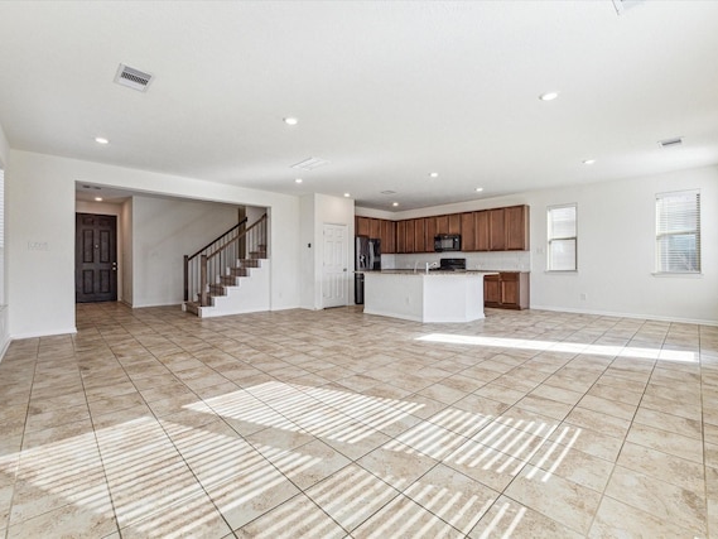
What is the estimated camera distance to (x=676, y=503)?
1.63m

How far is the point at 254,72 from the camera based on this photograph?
3068 millimetres

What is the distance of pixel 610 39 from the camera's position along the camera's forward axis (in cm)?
256

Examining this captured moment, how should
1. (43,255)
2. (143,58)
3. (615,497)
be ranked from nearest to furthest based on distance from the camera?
(615,497)
(143,58)
(43,255)

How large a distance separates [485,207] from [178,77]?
7.48 metres

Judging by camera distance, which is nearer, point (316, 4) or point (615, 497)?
point (615, 497)

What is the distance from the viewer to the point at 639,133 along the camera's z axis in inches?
174

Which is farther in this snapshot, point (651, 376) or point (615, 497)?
point (651, 376)

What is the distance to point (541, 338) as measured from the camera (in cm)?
504

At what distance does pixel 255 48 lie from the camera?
2.72m

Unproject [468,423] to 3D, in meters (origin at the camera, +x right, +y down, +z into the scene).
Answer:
(0.75, 1.05, 2.44)

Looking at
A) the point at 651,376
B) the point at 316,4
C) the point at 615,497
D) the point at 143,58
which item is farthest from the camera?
the point at 651,376

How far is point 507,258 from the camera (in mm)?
8703

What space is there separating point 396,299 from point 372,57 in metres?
4.92

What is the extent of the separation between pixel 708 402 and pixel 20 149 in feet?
27.5

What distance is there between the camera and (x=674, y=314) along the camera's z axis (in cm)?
634

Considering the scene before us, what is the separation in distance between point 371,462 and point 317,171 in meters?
5.18

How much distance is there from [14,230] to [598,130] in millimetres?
7986

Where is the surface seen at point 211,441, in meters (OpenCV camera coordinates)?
(-0.91, 1.06, 2.22)

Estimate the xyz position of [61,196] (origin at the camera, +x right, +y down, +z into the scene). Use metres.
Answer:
(-4.55, -1.12, 5.54)

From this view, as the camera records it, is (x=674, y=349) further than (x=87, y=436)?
Yes

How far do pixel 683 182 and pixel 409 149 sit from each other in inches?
199

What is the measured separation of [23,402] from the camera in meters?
2.88
